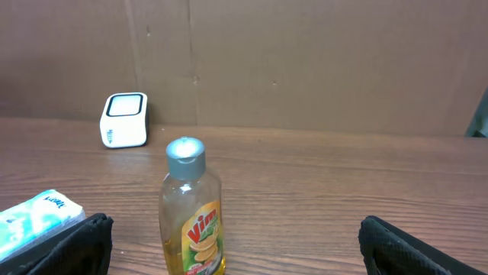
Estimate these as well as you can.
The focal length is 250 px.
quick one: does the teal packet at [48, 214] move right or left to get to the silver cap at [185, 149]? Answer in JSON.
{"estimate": "right"}
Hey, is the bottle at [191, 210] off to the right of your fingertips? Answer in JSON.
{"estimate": false}
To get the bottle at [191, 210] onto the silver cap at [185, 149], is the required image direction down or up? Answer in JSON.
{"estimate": "up"}
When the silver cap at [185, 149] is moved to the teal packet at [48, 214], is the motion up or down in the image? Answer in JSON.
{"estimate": "down"}
